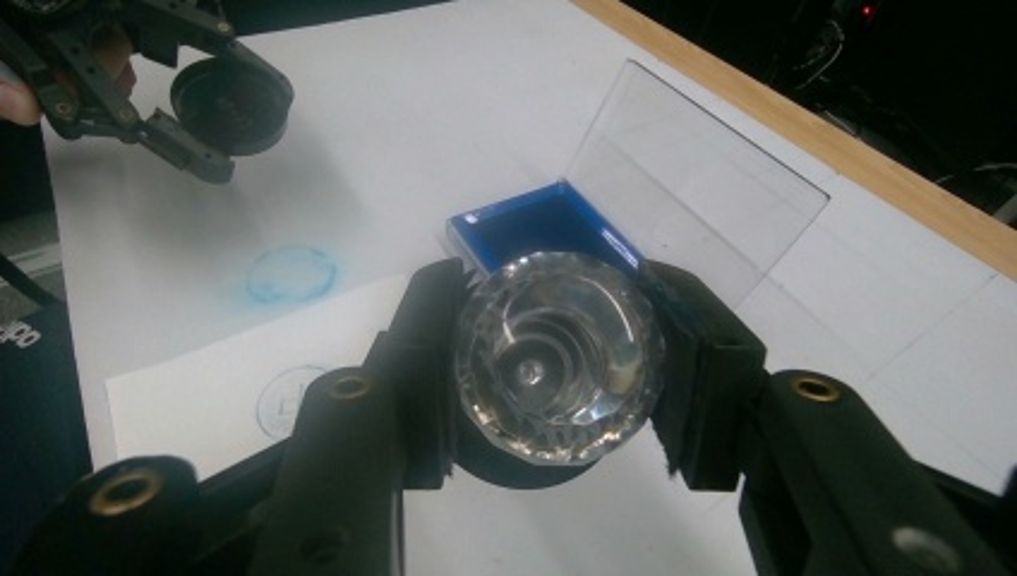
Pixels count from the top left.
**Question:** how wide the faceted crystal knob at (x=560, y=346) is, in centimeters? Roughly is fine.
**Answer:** About 3 cm.

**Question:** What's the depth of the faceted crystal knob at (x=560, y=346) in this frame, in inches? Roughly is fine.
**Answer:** The faceted crystal knob at (x=560, y=346) sits about 3 in away.

